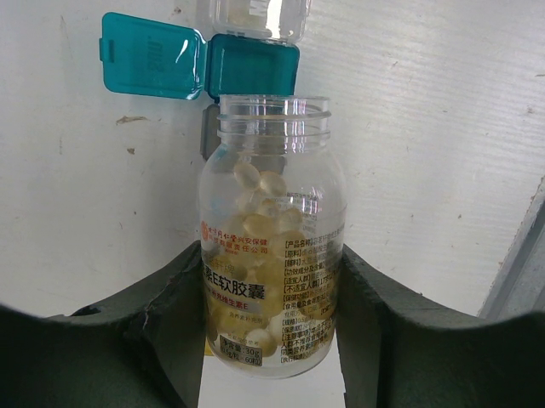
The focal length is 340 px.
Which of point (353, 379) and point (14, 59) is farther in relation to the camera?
point (14, 59)

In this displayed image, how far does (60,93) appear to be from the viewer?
165mm

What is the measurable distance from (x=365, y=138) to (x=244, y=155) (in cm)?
10.0

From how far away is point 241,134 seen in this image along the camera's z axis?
0.100 m

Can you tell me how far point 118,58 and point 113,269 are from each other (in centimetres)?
12.7

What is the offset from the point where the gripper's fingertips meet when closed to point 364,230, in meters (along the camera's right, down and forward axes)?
(0.054, -0.004, 0.049)

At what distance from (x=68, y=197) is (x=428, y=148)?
0.201 meters

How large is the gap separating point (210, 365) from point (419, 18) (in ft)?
0.794

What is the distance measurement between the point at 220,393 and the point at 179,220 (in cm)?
13.9

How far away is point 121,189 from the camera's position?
184mm

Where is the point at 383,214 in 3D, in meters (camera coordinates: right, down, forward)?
(0.065, 0.004, 0.195)

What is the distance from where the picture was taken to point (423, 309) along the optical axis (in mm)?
75

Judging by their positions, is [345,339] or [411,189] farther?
[411,189]

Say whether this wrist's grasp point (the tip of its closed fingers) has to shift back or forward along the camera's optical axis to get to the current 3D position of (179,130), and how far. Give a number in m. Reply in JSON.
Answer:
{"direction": "forward", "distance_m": 0.024}

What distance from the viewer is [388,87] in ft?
0.556

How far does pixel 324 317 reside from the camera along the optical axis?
115mm

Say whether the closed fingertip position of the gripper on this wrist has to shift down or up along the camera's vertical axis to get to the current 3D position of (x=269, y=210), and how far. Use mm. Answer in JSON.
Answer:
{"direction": "up", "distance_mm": 17}

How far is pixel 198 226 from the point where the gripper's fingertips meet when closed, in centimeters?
6.2

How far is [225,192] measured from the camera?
0.331 ft

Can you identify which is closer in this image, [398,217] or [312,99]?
[312,99]

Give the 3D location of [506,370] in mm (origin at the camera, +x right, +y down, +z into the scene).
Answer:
(28, 20, 40)

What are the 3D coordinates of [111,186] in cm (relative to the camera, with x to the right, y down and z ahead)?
(-8.9, -1.2, 18.3)

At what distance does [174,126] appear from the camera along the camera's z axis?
17.3 cm

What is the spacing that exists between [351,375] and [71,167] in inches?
6.67

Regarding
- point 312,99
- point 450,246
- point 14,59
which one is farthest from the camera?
point 450,246

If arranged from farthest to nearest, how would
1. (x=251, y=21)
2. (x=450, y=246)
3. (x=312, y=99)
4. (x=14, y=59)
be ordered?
(x=450, y=246) → (x=14, y=59) → (x=251, y=21) → (x=312, y=99)

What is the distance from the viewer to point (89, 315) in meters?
0.065
